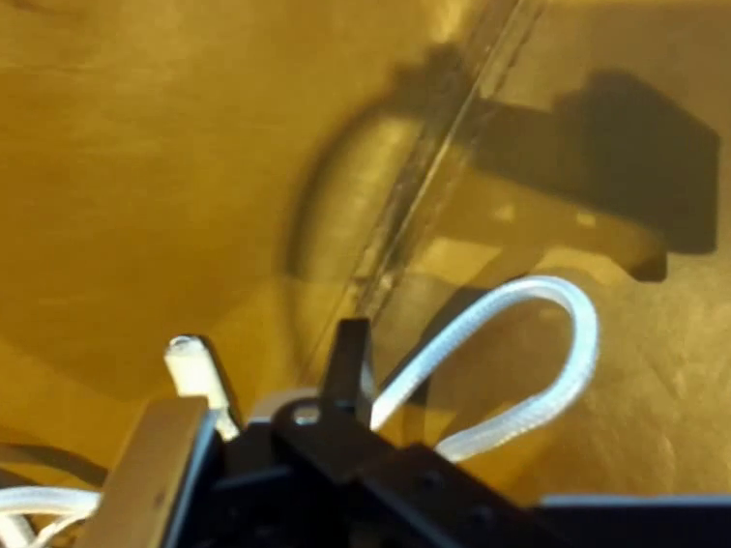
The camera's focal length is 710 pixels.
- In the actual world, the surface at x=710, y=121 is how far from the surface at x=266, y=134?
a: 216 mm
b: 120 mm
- b
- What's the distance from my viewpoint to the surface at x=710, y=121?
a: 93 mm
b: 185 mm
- b
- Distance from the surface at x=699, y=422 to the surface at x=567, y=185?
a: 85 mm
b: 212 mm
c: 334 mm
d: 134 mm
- a
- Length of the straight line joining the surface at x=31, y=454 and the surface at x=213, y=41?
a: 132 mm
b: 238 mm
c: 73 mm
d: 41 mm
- a
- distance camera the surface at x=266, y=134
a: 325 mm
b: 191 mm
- b
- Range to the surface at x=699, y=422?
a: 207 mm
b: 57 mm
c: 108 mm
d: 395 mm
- a
